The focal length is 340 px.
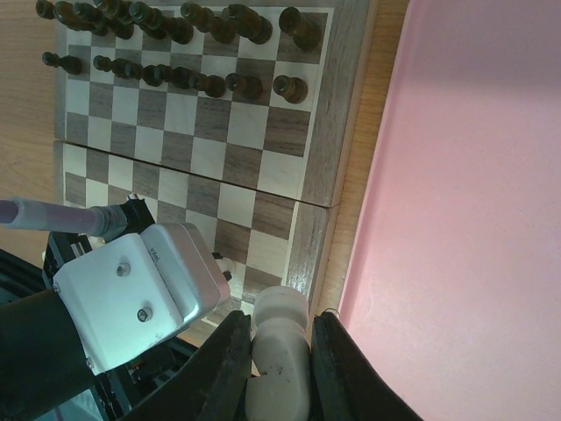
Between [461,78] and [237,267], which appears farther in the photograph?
[237,267]

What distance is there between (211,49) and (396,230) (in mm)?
182

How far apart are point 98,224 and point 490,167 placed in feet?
0.686

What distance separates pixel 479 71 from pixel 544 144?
2.15 inches

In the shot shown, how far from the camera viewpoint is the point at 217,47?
244 millimetres

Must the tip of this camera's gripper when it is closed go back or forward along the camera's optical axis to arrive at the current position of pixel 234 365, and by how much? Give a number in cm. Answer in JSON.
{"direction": "back", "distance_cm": 2.5}

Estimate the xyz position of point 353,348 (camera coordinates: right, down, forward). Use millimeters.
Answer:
(15, 28, 70)

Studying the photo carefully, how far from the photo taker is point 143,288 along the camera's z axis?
0.442 ft

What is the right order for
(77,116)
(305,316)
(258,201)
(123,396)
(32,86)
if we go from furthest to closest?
(32,86)
(77,116)
(258,201)
(123,396)
(305,316)

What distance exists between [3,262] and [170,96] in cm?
38.1

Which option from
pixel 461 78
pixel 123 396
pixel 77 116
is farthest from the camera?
pixel 77 116

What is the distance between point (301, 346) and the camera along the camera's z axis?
0.290 ft

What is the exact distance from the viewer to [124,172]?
302 millimetres

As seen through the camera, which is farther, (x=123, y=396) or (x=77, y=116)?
(x=77, y=116)

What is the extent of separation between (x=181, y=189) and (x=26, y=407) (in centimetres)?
16.7

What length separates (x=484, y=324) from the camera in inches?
8.52

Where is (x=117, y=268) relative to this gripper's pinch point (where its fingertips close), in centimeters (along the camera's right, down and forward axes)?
(-6.7, -1.0, 4.2)

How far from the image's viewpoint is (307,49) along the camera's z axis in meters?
0.216

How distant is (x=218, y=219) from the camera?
0.266m

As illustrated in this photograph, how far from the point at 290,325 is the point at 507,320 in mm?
184

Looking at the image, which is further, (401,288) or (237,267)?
(237,267)

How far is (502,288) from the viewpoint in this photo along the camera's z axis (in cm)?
20.9

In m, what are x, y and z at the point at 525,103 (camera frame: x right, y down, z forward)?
(0.136, -0.060, 0.189)

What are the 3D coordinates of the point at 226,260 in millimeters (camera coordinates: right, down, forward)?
(-42, 40, 269)

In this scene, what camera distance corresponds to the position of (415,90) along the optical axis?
210 millimetres

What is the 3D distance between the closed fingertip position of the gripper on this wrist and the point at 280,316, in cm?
0.5

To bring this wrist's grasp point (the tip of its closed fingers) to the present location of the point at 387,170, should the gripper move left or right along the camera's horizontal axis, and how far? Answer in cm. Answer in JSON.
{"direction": "right", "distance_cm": 6.9}
